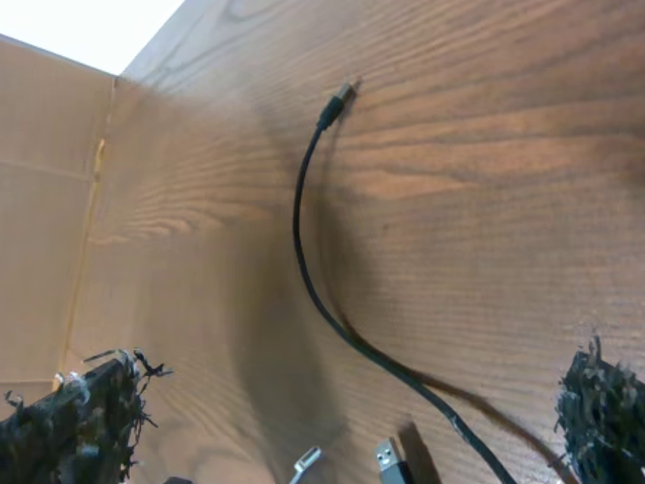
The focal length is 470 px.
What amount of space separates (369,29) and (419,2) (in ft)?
0.146

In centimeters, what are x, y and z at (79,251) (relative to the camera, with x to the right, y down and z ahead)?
(-46.5, 1.7, 91.0)

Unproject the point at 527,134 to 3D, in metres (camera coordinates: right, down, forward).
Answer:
(0.094, -0.049, 0.208)

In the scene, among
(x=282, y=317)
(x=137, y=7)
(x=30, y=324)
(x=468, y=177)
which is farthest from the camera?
(x=30, y=324)

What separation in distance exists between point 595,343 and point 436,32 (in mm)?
187

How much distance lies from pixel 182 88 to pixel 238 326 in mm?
366

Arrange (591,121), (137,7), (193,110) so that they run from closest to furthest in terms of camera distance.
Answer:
(591,121) < (193,110) < (137,7)

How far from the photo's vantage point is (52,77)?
34.88 inches

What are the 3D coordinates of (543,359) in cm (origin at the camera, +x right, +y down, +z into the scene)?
(9.0, 4.8, 18.7)

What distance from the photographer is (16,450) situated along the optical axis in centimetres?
6.8

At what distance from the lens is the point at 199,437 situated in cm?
41.2

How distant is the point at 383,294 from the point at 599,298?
115 millimetres

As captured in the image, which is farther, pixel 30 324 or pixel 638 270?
pixel 30 324

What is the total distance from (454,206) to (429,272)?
36mm

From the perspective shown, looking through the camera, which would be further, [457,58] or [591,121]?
[457,58]

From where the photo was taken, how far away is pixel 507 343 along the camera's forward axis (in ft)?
0.658

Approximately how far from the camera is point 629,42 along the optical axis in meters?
0.178

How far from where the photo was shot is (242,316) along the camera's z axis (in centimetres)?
38.6

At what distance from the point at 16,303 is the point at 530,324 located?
35.74 inches

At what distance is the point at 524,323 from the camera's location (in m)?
0.196

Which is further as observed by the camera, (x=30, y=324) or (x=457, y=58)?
(x=30, y=324)

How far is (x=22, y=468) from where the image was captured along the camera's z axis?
67mm

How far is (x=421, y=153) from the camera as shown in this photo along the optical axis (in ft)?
0.848
